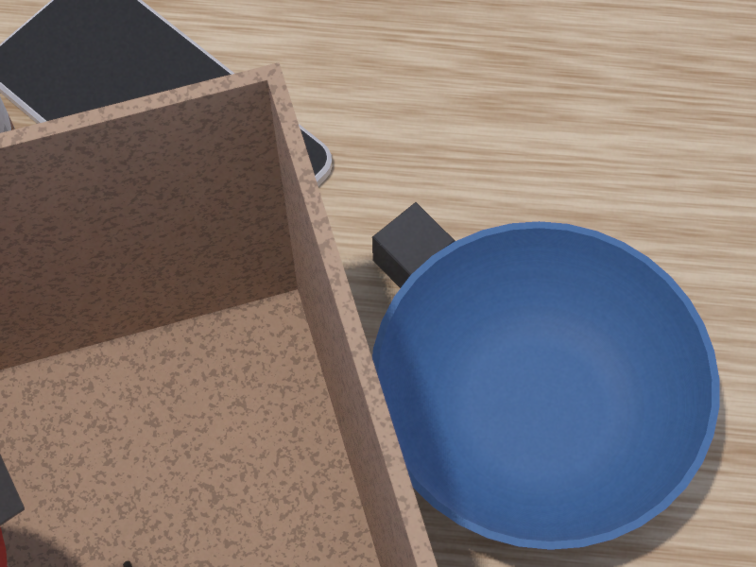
distance from camera to the surface at (754, 55)? Tell me briefly.
The camera is 68.5 cm from the surface at (754, 55).
What's the straight distance from the surface at (171, 77) over to the bowl near (547, 385)? Tell me briefly.
Best guess: 21.8 cm.
Could you estimate how far the cube near (408, 243) is from the camera? Tell me briefly.
Roughly 62.0 cm from the viewpoint.
Work out how far the cube near (408, 243) is from the surface at (260, 62). Tell me briefly.
I get 12.6 cm.
Give me the depth of the bowl near (547, 385). Tell me briefly.
Depth: 61.6 cm.
Report the depth value at the surface at (260, 62). Tell me briefly.
68.5 cm, roughly.
